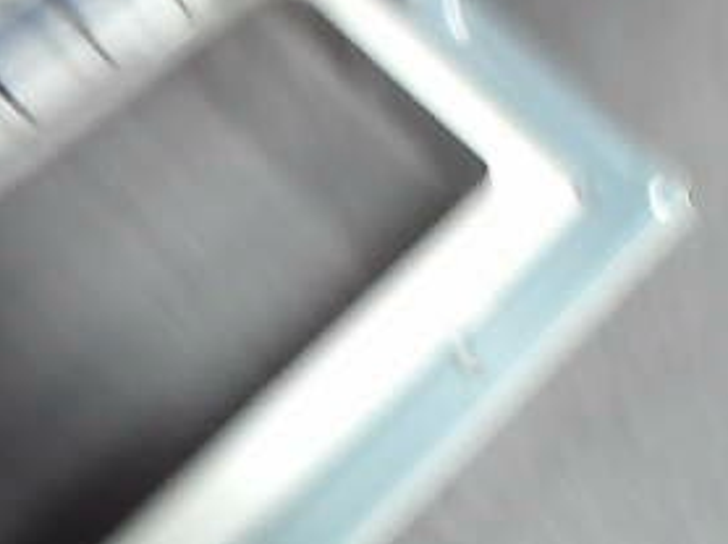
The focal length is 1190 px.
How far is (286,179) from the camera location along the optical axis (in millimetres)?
369

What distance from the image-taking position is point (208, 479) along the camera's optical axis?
28.9 cm

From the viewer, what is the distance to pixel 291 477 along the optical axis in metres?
0.291

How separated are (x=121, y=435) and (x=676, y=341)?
0.168m

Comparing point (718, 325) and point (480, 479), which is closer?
point (480, 479)

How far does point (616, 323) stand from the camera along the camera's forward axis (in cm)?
36.4

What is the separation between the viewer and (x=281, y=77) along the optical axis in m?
0.383

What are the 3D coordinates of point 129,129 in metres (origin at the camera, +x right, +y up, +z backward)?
(-0.068, 0.041, -0.367)

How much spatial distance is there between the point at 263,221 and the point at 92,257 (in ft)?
0.161

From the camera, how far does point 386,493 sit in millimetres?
293

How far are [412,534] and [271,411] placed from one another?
0.061 m

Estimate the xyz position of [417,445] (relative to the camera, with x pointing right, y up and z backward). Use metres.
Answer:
(0.013, -0.044, -0.298)

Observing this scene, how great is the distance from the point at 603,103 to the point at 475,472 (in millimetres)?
138

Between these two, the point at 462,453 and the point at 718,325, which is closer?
the point at 462,453

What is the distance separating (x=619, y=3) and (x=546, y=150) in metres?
0.105

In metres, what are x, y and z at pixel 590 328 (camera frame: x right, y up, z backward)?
(0.070, -0.017, -0.362)

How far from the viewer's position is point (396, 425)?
299 mm

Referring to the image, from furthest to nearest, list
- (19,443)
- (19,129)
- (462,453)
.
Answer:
1. (19,129)
2. (19,443)
3. (462,453)

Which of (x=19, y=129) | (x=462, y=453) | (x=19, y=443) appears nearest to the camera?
(x=462, y=453)

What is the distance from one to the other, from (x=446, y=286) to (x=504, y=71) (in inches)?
2.78

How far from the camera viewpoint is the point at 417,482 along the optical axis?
295 millimetres

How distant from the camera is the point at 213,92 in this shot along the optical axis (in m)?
0.377
